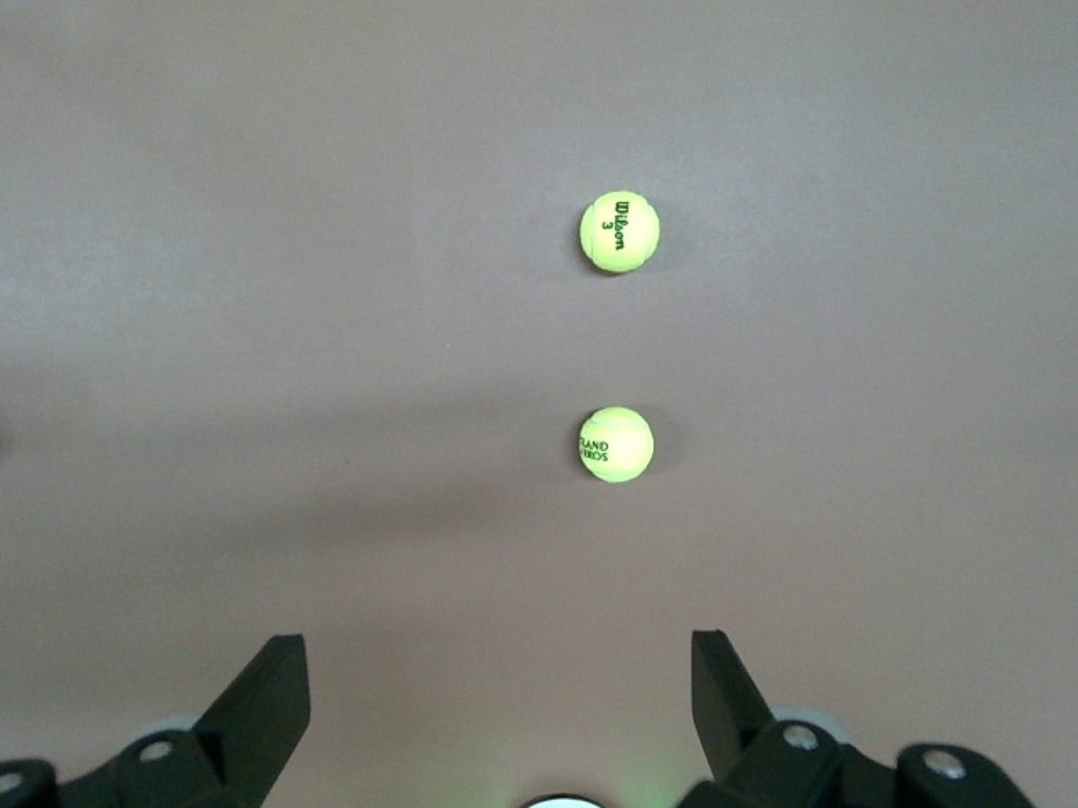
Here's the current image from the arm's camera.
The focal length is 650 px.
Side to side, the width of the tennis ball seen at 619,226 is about 65 millimetres.
